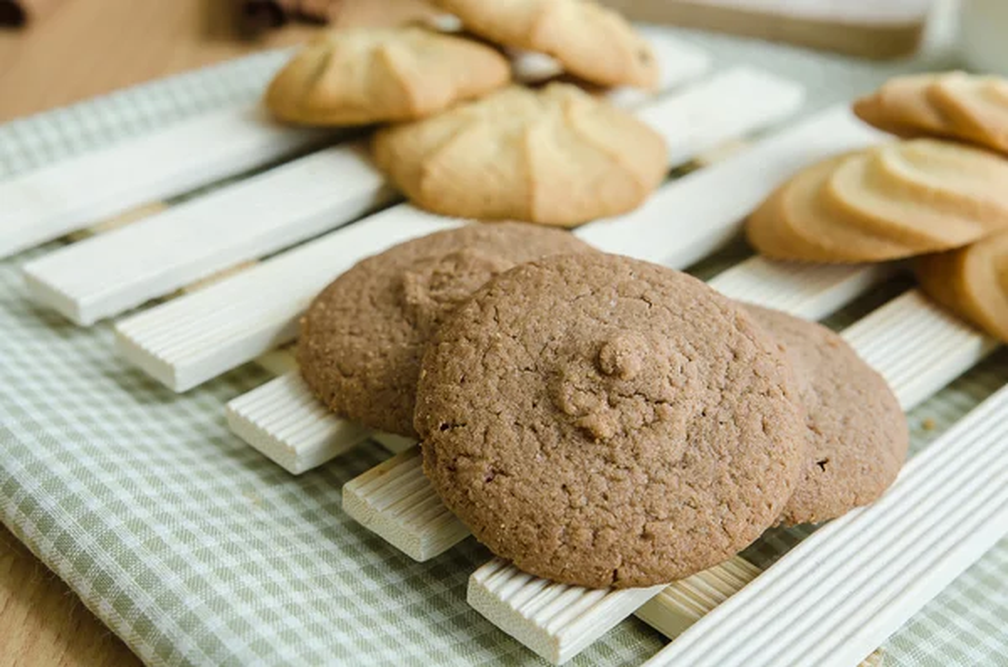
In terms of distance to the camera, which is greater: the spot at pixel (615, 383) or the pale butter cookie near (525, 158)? The pale butter cookie near (525, 158).
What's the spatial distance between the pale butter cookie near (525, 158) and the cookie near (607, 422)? 92 mm.
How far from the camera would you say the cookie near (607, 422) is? 272 mm.
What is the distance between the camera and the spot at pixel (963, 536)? 289 mm.
